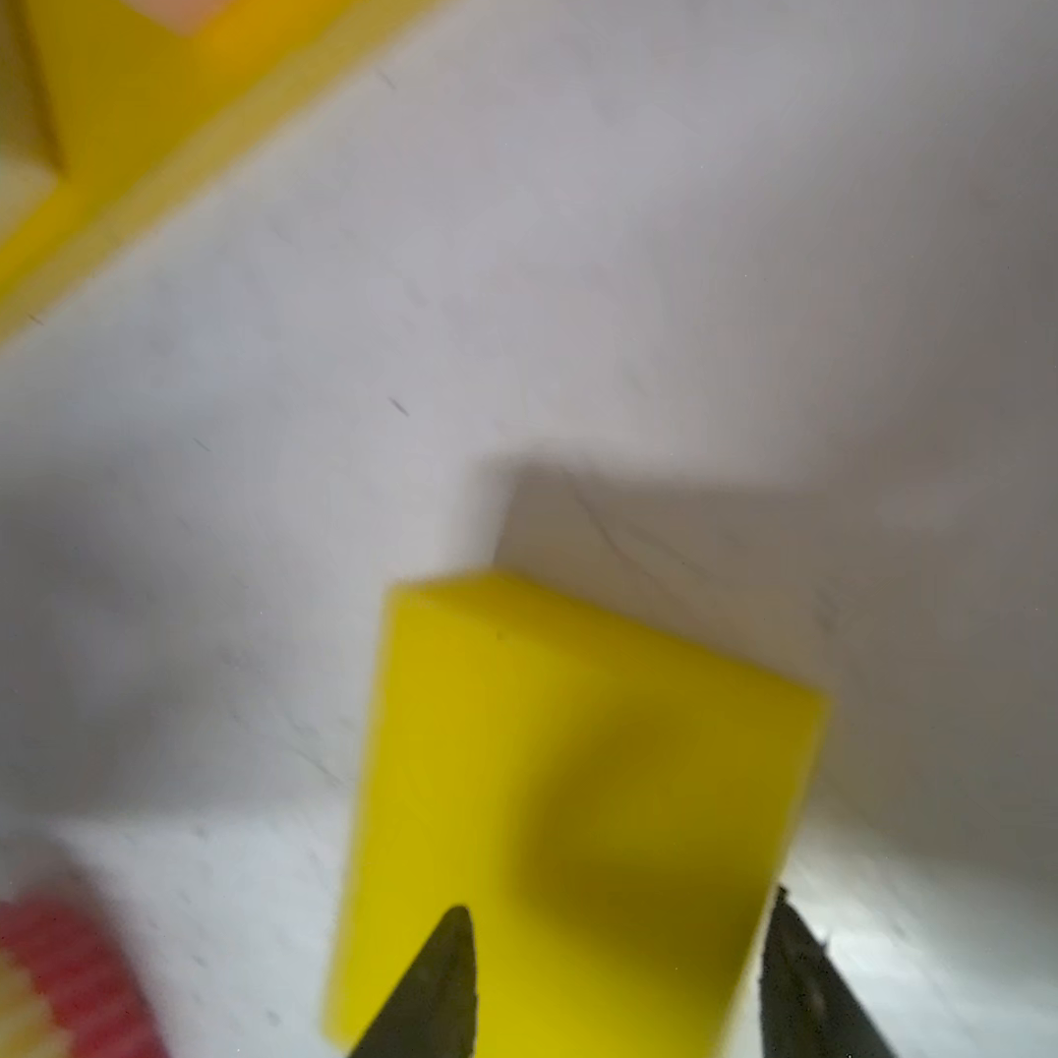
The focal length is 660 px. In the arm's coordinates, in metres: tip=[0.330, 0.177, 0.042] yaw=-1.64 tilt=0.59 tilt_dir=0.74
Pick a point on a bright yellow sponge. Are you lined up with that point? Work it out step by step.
Bright yellow sponge: pixel (576, 715)
Where the gripper would land: (618, 929)
Offset right in the picture ≈ -0.007 m
Offset up in the picture ≈ 0.029 m
Picture right, in the arm's axes = (cos(yaw), sin(yaw)) = (cos(-1.64), sin(-1.64)) = (-0.069, -0.998)
Picture up, in the arm's axes = (-sin(yaw), cos(yaw)) = (0.998, -0.069)
Move = offset right * picture right + offset up * picture up = -0.007 * (-0.069, -0.998) + 0.029 * (0.998, -0.069) = (0.029, 0.005) m
Goal = tip + move = (0.330, 0.177) + (0.029, 0.005) = (0.359, 0.182) m
Distance to move = sqrt(0.029^2 + 0.005^2) = 0.029 m
Lined up (within 0.02 m)? 0.029 >= 0.02, so no
